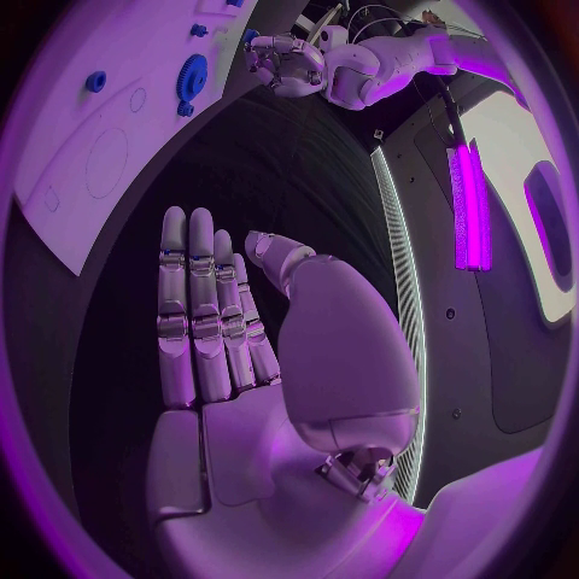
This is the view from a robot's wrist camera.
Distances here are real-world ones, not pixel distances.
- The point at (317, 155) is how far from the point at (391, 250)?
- 0.96 m
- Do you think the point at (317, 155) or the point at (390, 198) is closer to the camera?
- the point at (317, 155)
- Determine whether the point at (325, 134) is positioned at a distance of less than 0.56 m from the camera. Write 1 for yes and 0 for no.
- 0
